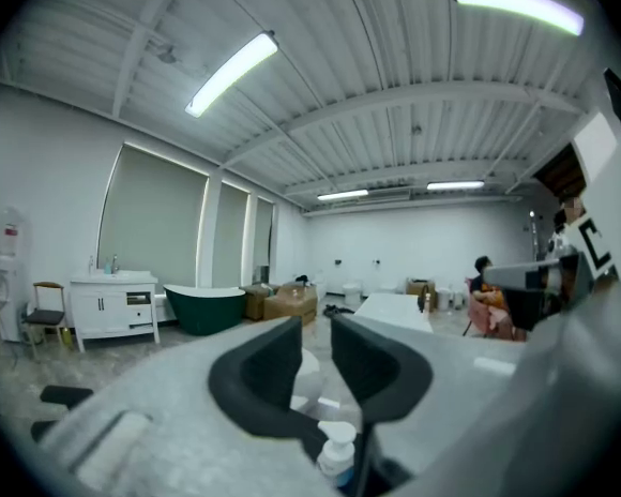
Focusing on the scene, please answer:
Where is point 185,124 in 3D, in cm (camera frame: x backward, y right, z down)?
(-151.2, -171.2, -165.2)

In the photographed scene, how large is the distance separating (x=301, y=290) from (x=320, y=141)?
2334 millimetres

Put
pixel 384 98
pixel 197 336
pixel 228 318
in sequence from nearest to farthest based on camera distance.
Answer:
1. pixel 384 98
2. pixel 197 336
3. pixel 228 318

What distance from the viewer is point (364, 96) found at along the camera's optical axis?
122.5 cm

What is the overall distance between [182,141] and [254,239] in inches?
89.76

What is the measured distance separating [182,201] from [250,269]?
177.5 cm

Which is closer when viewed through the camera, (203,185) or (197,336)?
(197,336)

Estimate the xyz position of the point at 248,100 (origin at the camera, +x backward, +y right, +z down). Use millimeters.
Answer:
(-1144, -601, -1421)

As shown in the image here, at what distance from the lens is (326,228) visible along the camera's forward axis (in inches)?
186.33

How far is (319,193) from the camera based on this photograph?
3901 millimetres

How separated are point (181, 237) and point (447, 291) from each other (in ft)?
16.774

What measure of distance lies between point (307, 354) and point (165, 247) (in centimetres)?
237.4

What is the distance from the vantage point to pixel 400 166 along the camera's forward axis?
97.50 inches

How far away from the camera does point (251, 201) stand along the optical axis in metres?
3.234

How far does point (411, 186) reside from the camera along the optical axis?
2.935 metres

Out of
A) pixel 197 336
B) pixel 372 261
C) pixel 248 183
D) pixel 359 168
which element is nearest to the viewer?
pixel 197 336

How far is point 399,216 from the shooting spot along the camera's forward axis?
3784 millimetres

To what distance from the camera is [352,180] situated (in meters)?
2.933

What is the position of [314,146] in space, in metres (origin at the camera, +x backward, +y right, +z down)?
(-2.220, 0.058, -1.579)

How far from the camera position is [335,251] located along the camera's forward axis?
455.0 cm

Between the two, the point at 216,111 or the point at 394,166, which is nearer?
the point at 216,111

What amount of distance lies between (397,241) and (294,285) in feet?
9.191

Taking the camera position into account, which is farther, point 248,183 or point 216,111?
point 248,183
